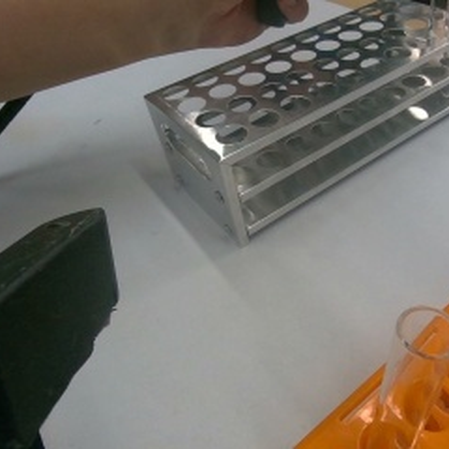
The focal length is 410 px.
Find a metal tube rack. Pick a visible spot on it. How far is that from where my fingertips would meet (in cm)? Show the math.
Where the fingertips would meet: at (317, 255), depth ≈ 11.2 cm
Metal tube rack: at (281, 118), depth ≈ 24.0 cm
Forward = object depth - fingertip depth = 24.0 - 11.2 = 12.8 cm
Right of the fingertips ≈ -1.1 cm
Down from the fingertips ≈ -7.1 cm
Distance = √(forward² + right² + down²) = √(12.8² + (-1.1)² + (-7.1)²) = 14.7 cm
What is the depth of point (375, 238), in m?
0.27
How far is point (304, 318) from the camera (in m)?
0.23
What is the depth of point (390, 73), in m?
0.27
